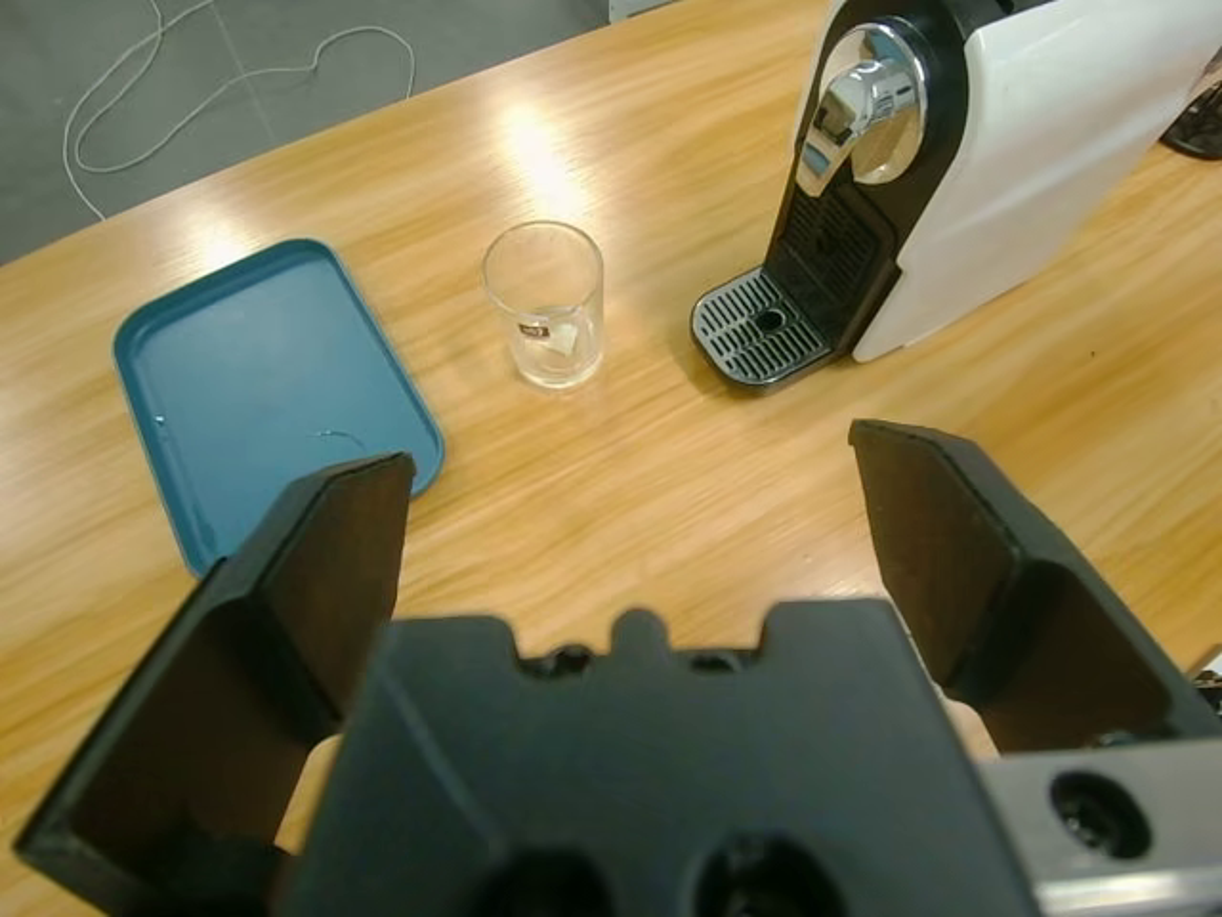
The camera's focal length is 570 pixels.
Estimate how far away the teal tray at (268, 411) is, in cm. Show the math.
Real size ~ 17.4 cm
Edge pixels: (142, 445), (395, 351)
Size in the image = sqrt((395 - 142)**2 + (445 - 351)**2) = 270 px
Depth = focal length * real size / size in the image = 570 * 17.4 / 270 = 36.7 cm
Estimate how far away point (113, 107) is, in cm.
151.8
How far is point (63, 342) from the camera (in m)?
0.41
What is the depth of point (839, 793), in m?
0.04
